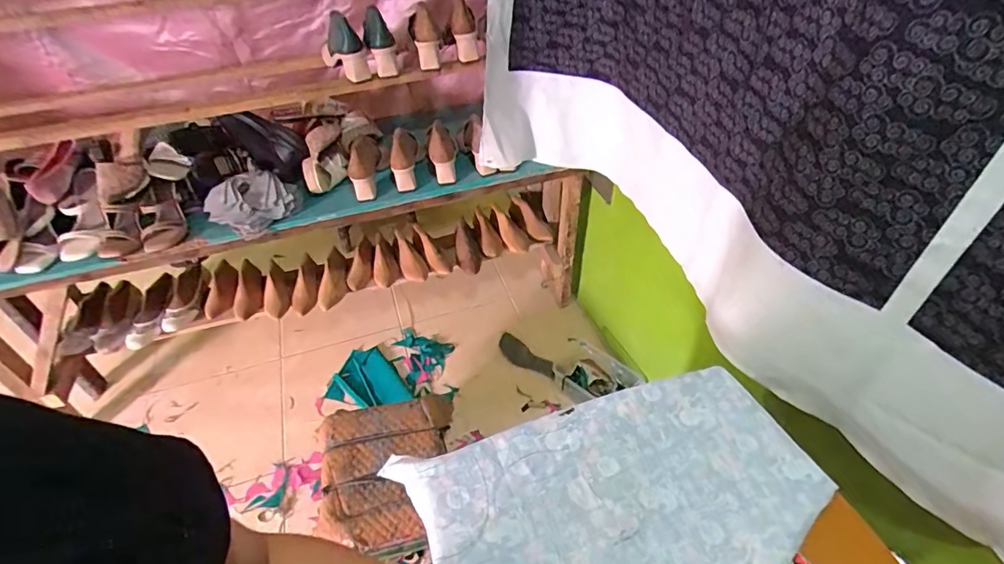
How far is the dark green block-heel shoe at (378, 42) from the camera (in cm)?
113.5
